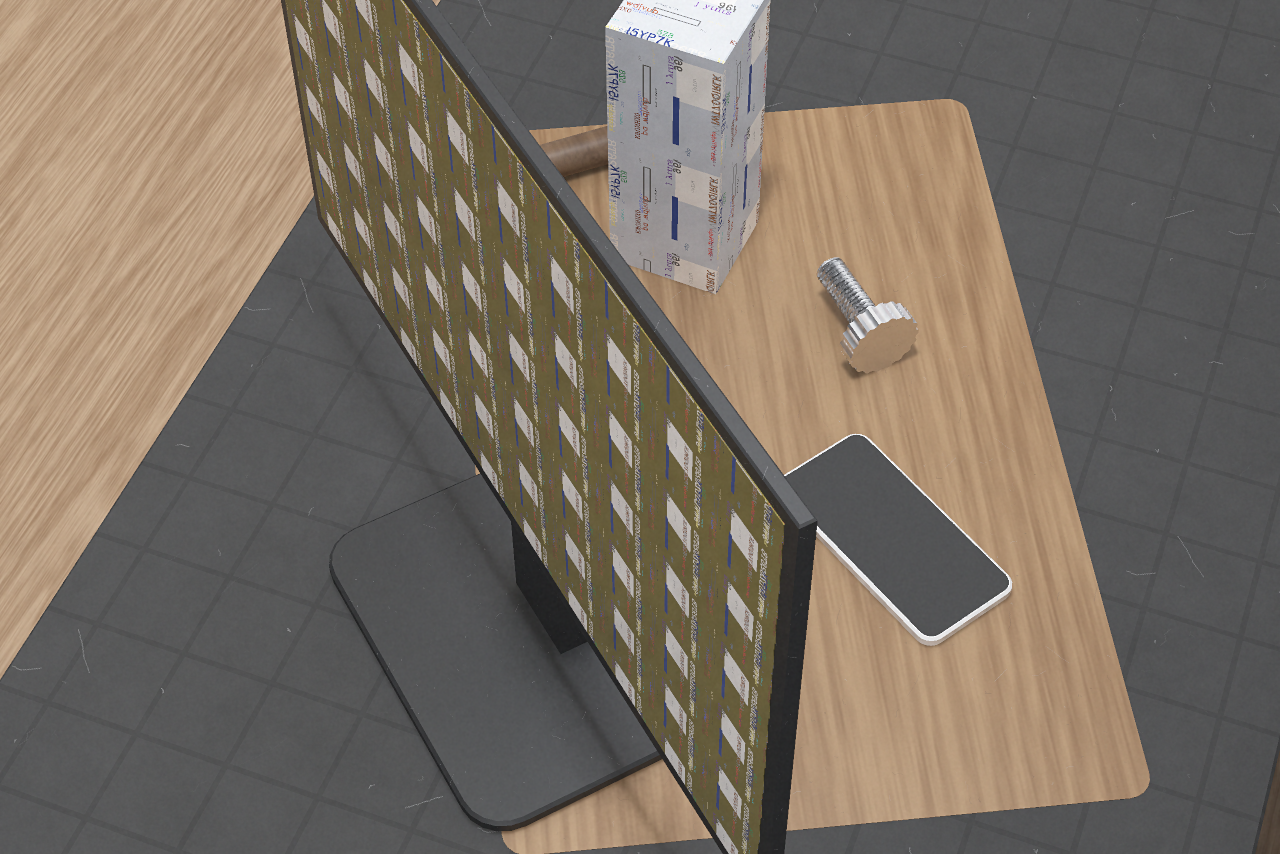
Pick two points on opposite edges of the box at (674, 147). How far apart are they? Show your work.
Physical size ≈ 10.1 cm
Edges: (608, 147), (762, 147)
Size in pixels = 762 - 608 = 154 px
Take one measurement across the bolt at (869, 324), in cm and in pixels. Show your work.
Physical size ≈ 7.8 cm
Edges: (824, 262), (896, 360)
Size in pixels = √((896 - 824)² + (360 - 262)²) = 122 px
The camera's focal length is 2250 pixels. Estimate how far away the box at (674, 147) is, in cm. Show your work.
Distance from the camera = focal length · physical size / size in pixels = 2250 · 10.1 / 154 = 147.6 cm
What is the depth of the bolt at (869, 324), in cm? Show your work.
Distance from the camera = focal length · physical size / size in pixels = 2250 · 7.8 / 122 = 143.9 cm
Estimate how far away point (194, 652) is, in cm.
128.1
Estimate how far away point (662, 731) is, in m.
1.09
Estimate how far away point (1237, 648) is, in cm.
127.9
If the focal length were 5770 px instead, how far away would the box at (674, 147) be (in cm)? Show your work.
Distance from the camera = focal length · physical size / size in pixels = 5770 · 10.1 / 154 = 378.4 cm
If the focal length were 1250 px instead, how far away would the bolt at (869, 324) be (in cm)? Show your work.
Distance from the camera = focal length · physical size / size in pixels = 1250 · 7.8 / 122 = 79.9 cm
